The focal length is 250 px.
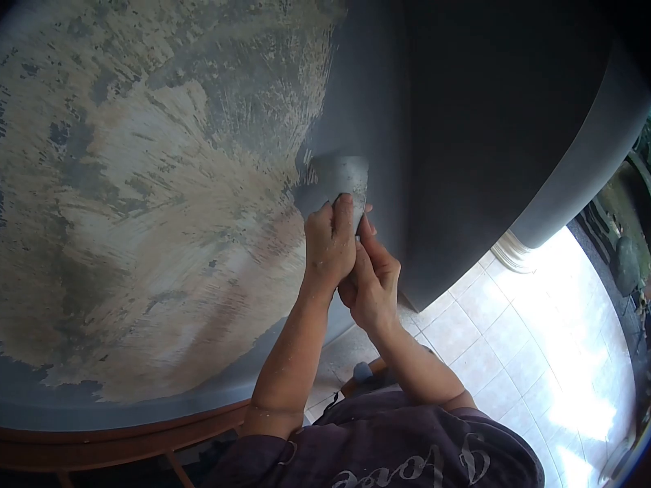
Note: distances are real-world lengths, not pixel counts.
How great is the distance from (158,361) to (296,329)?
1.168ft

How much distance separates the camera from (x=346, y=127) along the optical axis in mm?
267

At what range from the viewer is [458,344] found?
1.329m

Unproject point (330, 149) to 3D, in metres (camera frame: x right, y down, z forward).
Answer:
(0.008, -0.111, 0.280)

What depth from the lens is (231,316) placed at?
428 mm

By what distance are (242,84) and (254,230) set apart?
18.3 centimetres

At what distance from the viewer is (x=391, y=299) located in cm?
26.1

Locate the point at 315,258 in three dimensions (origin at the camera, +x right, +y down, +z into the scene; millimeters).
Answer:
(-11, 15, 262)

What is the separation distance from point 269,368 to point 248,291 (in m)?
0.159

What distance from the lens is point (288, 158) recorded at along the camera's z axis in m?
0.251

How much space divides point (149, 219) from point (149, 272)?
7.6 centimetres

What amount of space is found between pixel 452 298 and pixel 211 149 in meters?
1.596

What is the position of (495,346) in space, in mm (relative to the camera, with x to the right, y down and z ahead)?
(1116, 637, 1242)

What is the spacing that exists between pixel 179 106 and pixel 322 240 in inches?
7.31

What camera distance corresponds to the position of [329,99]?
22.1cm

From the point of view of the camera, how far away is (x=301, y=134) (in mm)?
236

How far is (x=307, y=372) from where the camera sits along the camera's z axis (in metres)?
0.286

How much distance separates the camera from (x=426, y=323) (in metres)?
1.418
